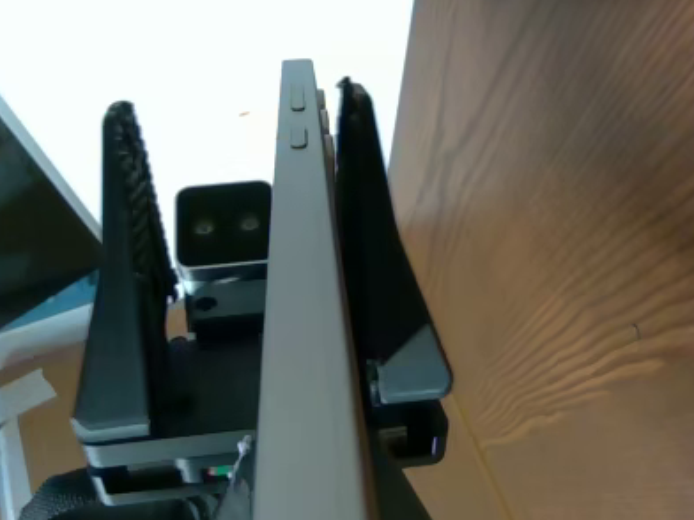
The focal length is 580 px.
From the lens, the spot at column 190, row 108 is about 20.2 inches away.
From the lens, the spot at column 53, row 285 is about 29.4 inches away.
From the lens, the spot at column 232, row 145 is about 22.8 inches away.
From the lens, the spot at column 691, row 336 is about 12.6 inches away.
